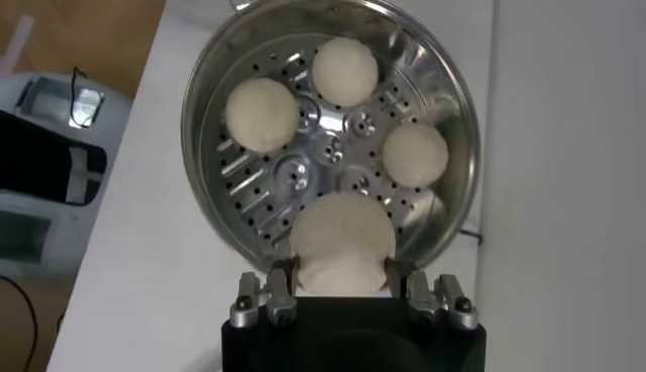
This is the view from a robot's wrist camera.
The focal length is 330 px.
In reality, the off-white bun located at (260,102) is 7.4 cm wide.
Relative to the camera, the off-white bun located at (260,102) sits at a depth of 33.1 cm.
